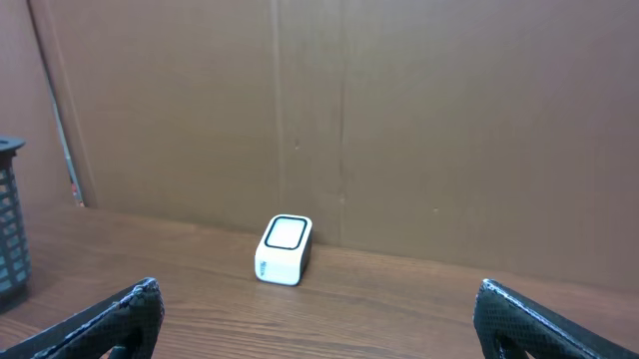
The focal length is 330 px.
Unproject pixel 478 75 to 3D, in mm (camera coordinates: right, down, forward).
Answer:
(279, -177, 554)

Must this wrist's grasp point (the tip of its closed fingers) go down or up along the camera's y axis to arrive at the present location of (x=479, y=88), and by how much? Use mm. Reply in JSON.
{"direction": "up", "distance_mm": 191}

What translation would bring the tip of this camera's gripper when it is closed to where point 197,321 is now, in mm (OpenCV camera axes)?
(-195, 201, 432)

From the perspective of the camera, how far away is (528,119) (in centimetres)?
55.0

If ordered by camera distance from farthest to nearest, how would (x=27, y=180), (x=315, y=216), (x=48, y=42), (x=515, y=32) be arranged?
(x=27, y=180) > (x=48, y=42) > (x=315, y=216) > (x=515, y=32)

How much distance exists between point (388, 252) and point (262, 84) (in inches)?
18.02

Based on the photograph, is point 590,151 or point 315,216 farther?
point 315,216

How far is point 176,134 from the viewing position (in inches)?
31.83

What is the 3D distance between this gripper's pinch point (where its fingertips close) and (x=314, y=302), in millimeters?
507

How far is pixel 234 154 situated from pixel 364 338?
0.49 metres

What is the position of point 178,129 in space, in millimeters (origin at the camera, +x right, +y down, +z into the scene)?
(-343, -121, 802)

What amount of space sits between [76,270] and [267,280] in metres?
0.41

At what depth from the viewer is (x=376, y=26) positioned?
0.58m

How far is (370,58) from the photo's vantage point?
0.60 meters

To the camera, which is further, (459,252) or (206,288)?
(459,252)

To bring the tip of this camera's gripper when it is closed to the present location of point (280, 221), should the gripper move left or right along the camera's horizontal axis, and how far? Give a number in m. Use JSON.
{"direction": "left", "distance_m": 0.076}

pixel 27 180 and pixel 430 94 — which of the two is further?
pixel 27 180

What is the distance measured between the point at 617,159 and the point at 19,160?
1.41 meters

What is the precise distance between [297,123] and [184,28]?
1.082ft

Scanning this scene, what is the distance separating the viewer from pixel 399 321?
52.0 centimetres

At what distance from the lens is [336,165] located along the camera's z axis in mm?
691

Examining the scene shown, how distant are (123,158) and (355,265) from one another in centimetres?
70.3

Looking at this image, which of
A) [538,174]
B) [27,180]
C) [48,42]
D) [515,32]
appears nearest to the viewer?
[515,32]

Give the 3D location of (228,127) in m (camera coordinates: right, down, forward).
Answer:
(-0.205, -0.118, 0.752)

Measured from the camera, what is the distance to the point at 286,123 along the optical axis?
70.0cm

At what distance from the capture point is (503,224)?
61.6cm

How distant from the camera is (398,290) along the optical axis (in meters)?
0.59
